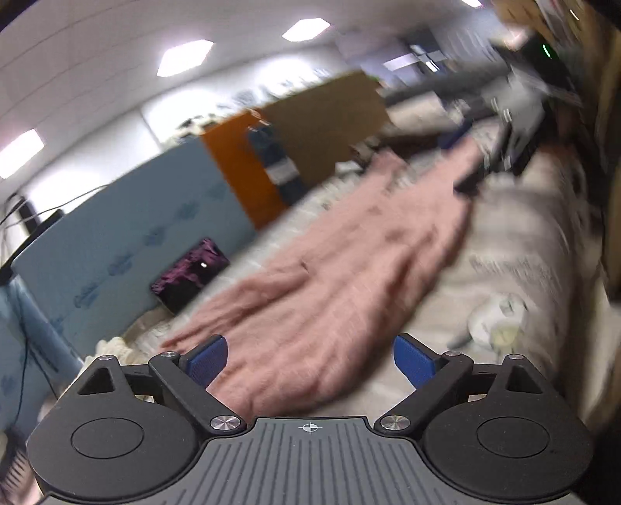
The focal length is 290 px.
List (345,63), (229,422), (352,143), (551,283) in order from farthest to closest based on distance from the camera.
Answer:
(345,63)
(352,143)
(551,283)
(229,422)

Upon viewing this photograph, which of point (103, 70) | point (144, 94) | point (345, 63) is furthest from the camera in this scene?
point (345, 63)

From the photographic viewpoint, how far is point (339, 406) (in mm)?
166

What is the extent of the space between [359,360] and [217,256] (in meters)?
0.443

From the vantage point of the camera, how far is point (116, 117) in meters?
3.001

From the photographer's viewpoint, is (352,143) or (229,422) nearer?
(229,422)

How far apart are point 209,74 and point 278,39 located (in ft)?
4.583

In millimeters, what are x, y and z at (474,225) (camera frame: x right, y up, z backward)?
(154, 40, -241)

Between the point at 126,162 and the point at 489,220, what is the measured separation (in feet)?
13.983

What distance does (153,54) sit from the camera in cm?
232.6

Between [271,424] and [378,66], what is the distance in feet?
24.193

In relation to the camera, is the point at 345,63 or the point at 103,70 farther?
the point at 345,63

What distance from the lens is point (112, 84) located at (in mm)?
2254

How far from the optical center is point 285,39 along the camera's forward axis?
4113 mm

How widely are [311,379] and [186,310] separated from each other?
364mm

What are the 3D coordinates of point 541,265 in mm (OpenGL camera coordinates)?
(166, 1, -161)

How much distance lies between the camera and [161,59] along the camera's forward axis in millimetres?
2540

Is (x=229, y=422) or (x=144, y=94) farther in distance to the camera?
(x=144, y=94)

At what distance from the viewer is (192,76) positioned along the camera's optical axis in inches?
141.00

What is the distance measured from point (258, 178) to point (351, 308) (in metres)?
0.563

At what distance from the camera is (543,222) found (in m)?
0.193

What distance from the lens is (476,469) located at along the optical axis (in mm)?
41

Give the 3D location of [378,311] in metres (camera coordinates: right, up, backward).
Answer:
(0.045, -0.030, -0.193)
